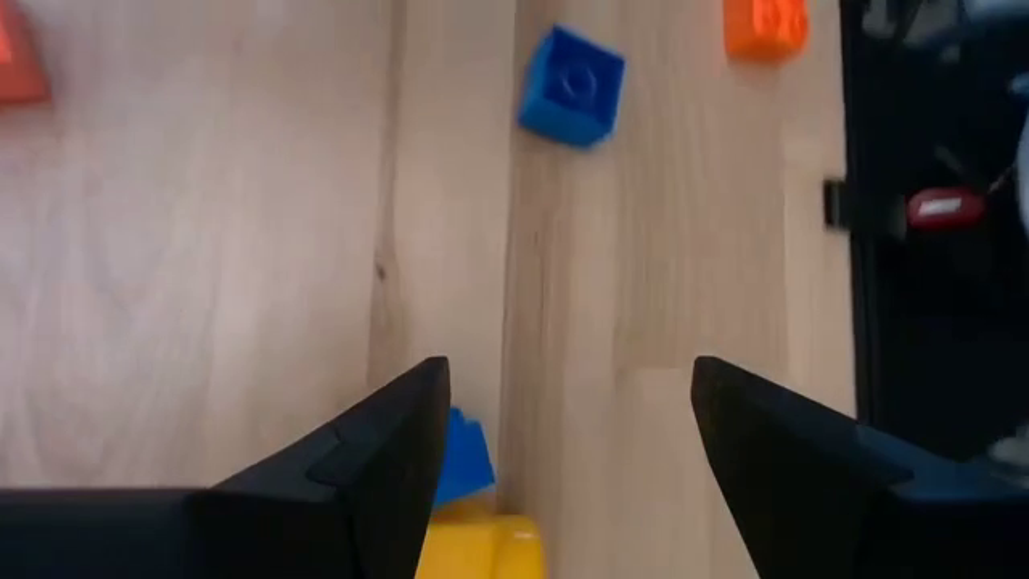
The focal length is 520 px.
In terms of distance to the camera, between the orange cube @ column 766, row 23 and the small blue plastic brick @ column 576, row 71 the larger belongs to the orange cube.
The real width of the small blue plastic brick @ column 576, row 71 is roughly 1.4 inches.
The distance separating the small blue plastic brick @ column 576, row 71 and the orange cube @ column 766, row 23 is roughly 4.1 inches.
